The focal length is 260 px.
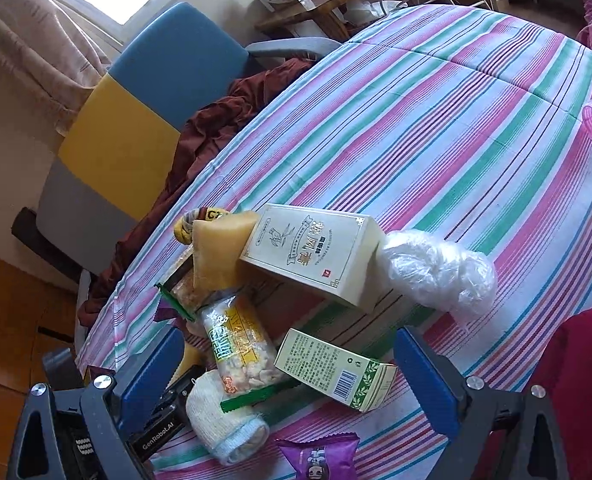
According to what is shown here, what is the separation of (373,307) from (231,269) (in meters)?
0.11

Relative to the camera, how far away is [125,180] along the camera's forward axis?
0.80m

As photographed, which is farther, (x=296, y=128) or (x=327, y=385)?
(x=296, y=128)

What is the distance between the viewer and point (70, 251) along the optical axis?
842 millimetres

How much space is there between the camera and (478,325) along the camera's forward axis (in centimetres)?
12.6

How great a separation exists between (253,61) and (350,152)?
766mm

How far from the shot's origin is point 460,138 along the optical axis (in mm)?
188

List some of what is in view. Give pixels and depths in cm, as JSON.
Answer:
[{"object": "blue-yellow chair", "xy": [136, 123], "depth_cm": 72.3}, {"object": "purple snack packet", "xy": [324, 472], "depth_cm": 10.8}, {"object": "small green box", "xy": [336, 372], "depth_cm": 13.6}]

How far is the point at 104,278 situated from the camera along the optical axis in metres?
0.55

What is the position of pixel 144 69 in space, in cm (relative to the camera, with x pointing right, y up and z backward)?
(-51.2, 59.6, -64.4)

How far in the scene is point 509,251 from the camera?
13.2cm

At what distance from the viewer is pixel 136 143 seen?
0.76 m

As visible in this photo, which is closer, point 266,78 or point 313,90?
point 313,90

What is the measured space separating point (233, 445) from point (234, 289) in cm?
13.9

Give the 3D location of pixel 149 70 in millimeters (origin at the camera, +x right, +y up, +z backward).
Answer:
(-493, 591, -652)

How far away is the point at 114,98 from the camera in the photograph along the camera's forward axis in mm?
653

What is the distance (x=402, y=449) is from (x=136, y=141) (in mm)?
1019

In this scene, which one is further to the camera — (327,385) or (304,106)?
(304,106)
